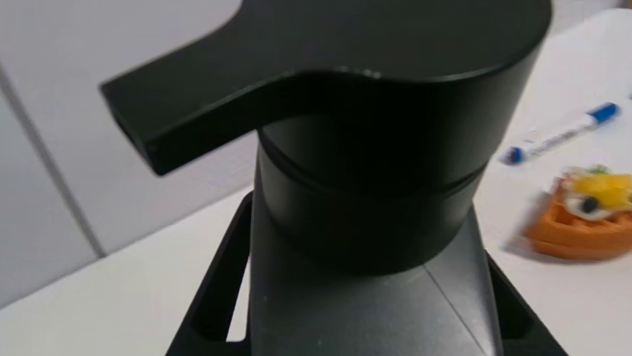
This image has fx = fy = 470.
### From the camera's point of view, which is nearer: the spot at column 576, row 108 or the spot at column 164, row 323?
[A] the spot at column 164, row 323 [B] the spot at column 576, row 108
A

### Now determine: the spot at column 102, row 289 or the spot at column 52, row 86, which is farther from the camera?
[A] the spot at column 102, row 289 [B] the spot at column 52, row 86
A

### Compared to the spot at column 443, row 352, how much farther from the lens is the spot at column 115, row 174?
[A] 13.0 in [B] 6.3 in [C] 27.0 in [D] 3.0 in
A

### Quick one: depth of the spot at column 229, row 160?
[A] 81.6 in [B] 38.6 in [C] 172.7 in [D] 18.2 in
D

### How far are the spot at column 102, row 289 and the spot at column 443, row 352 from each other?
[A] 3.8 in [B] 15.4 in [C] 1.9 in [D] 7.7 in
B

